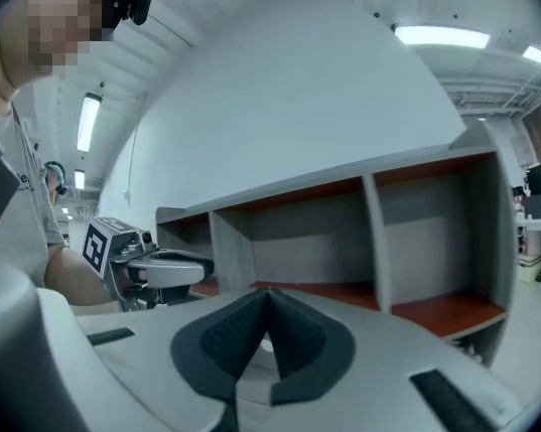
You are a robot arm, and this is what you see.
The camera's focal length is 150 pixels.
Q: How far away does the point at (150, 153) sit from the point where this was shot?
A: It's 83.2 cm away.
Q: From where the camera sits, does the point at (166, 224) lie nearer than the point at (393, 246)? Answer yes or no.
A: No
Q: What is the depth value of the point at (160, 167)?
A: It's roughly 73.4 cm from the lens.
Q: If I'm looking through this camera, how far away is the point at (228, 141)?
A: 49.2 cm from the camera.
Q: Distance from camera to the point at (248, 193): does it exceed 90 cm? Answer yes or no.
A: No
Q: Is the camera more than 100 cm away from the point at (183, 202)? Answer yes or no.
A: No
